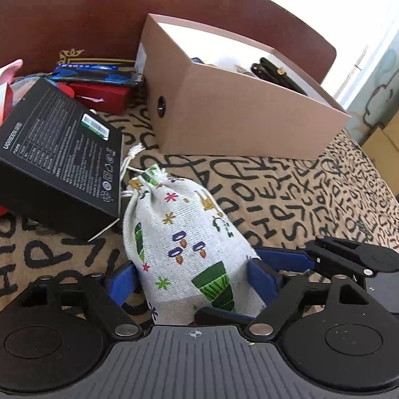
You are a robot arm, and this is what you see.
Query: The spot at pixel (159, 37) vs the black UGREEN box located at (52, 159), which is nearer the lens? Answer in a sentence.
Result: That's the black UGREEN box located at (52, 159).
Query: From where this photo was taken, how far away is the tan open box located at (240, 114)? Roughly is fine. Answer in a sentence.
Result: That's 24 cm.
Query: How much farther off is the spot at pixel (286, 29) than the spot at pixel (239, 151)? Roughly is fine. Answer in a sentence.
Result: That's about 11 cm.
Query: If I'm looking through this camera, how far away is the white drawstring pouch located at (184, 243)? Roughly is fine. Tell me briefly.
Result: Maybe 13 cm.
